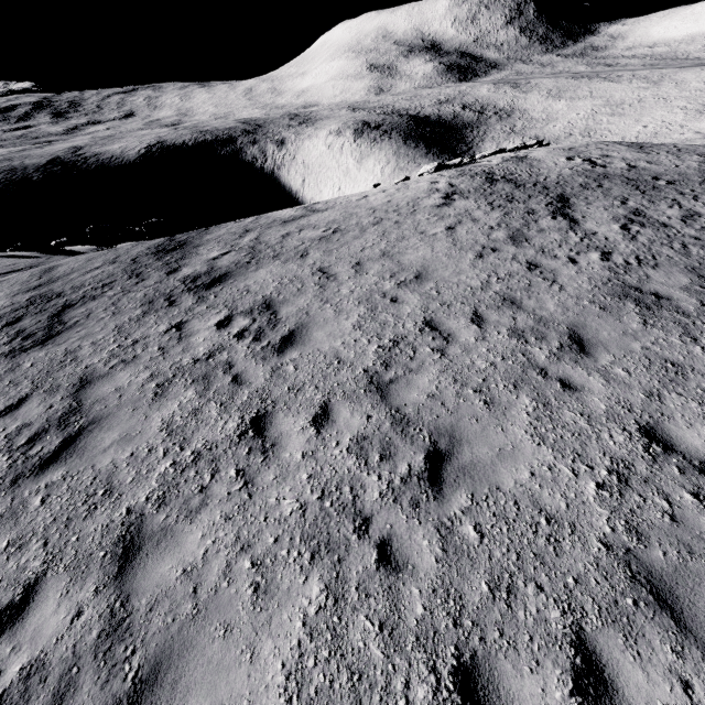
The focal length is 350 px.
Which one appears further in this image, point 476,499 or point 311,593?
point 476,499

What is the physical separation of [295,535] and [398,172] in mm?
78032

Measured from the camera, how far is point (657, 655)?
10.4ft

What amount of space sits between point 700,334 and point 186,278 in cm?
1233

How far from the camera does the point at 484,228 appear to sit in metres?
11.9

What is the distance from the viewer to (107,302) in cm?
969

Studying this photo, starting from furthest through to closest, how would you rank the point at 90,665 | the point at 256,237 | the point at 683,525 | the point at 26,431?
the point at 256,237 > the point at 26,431 > the point at 683,525 > the point at 90,665

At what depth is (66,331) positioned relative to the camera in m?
8.61

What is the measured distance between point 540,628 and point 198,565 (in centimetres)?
365

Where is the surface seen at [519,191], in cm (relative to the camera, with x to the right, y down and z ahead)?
(716, -693, 1513)

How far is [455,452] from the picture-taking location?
16.5ft

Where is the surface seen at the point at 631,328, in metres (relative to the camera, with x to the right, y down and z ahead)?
(5.51, -0.47, 6.95)

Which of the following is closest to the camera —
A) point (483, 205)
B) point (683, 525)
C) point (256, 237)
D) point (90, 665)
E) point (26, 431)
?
point (90, 665)

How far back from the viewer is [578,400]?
5602 millimetres

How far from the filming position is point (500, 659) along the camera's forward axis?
10.6 feet

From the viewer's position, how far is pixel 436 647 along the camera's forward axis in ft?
10.9

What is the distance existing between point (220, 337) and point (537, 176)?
16.9 meters

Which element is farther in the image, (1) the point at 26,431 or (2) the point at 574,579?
(1) the point at 26,431

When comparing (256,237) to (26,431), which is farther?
(256,237)

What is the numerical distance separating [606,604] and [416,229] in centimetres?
1118

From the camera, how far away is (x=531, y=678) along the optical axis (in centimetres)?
311

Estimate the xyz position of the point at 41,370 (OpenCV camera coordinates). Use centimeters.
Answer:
(-651, 38, 737)

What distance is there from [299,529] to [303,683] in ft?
4.65
